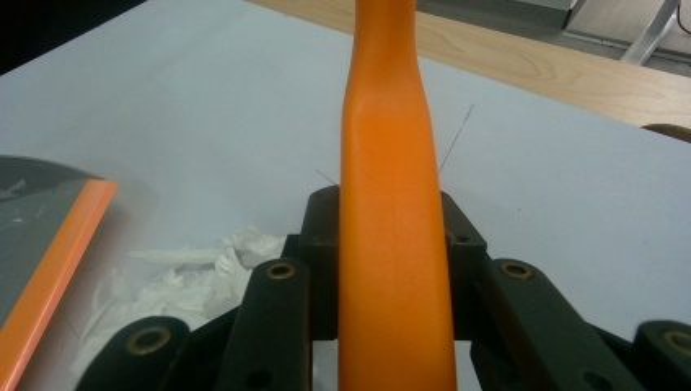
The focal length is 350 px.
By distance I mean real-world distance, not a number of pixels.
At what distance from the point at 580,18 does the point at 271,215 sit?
1.670 meters

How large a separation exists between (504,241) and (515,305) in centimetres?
13.3

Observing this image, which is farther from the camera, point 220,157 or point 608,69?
point 608,69

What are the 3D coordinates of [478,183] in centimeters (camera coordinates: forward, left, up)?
(20.8, -7.9, 0.8)

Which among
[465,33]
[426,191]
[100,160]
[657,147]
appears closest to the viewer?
[426,191]

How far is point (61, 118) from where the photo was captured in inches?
11.80

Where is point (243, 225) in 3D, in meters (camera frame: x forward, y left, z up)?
(0.212, 0.060, -0.018)

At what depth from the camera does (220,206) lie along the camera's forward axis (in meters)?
0.223

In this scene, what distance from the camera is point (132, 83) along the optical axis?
1.043 ft

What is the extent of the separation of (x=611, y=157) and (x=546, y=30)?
1.439 m

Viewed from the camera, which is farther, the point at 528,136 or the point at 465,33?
the point at 465,33

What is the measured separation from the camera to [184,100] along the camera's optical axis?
11.53 inches

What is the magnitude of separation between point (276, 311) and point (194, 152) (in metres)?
0.222

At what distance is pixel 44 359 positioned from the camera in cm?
17.7

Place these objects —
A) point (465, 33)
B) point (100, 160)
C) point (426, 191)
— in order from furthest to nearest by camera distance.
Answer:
point (465, 33), point (100, 160), point (426, 191)

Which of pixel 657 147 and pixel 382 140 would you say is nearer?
pixel 382 140

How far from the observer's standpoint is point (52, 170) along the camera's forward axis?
0.205 meters

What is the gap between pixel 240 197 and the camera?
8.86 inches

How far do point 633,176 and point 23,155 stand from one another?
422mm

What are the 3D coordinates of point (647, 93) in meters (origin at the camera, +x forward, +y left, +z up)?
(0.261, -0.226, 0.077)

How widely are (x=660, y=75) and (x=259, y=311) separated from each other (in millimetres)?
352

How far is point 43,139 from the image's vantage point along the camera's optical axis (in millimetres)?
285

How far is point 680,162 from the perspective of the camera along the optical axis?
0.654 ft
